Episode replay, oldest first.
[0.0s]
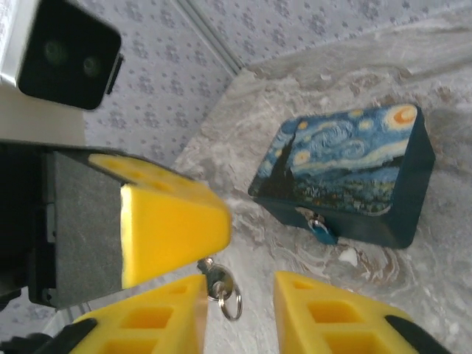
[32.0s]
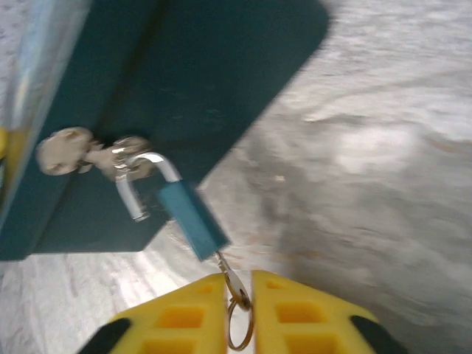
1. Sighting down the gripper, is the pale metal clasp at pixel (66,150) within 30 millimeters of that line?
Nope.
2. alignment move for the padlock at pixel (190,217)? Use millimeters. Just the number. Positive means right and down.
-15, -23
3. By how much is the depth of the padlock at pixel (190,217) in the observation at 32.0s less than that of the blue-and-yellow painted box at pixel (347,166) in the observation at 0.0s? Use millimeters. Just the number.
199
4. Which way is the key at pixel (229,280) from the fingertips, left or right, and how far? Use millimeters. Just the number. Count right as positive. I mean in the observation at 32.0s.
-3
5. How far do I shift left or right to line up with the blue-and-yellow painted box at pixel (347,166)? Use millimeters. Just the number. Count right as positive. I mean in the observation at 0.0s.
+110
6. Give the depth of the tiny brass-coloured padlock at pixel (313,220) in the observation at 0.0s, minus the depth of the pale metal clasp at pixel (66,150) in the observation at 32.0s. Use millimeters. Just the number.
224
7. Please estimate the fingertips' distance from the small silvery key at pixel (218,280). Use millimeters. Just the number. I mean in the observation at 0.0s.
21
